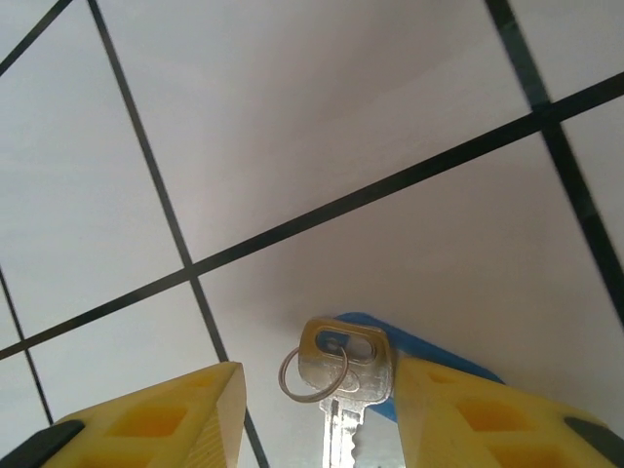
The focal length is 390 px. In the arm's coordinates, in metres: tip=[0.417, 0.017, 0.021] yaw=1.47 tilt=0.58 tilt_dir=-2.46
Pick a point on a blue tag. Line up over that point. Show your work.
Blue tag: pixel (415, 347)
Going straight down, the gripper lands at: (330, 370)
Offset right in the image ~ 0.021 m
Offset up in the image ~ 0.007 m
Image right, in the arm's axes = (cos(yaw), sin(yaw)) = (cos(1.47), sin(1.47)) = (0.101, 0.995)
Image up, in the arm's axes = (-sin(yaw), cos(yaw)) = (-0.995, 0.101)
Move = offset right * image right + offset up * image up = 0.021 * (0.101, 0.995) + 0.007 * (-0.995, 0.101) = (-0.005, 0.022) m
Target = tip + move = (0.417, 0.017) + (-0.005, 0.022) = (0.412, 0.039) m
Length of the move = sqrt((-0.005)**2 + 0.022**2) = 0.023 m
Lined up before the move (within 0.02 m)? 0.023 >= 0.02, so no
